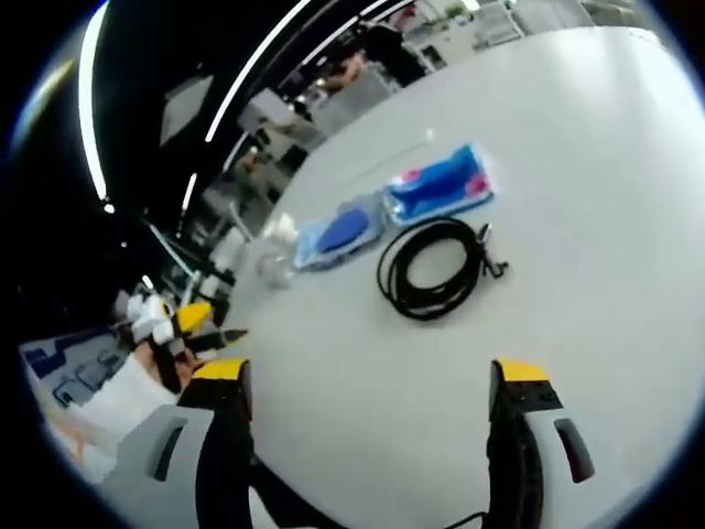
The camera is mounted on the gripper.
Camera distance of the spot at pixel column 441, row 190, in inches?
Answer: 10.5
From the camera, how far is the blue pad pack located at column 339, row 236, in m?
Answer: 0.368
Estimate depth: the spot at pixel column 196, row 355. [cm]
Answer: 26.0
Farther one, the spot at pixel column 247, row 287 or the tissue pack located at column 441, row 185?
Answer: spot at pixel column 247, row 287
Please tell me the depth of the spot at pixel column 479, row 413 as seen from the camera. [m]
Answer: 0.123
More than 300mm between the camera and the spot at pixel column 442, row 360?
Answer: Nope
